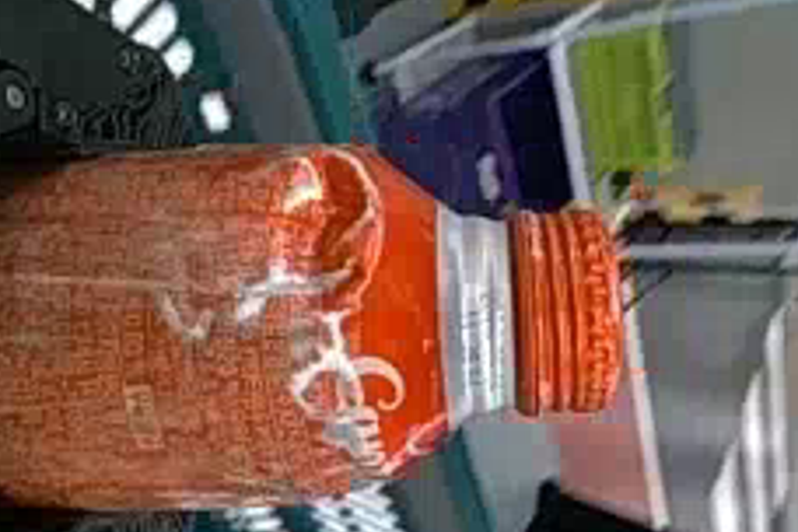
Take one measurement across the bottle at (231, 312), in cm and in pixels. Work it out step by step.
Actual size ≈ 6.6 cm
Edge pixels: (228, 148), (236, 505)
Size in pixels = √((236 − 228)² + (505 − 148)²) = 357 px
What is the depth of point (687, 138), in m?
1.833
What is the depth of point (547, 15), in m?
1.978
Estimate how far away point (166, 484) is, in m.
0.137
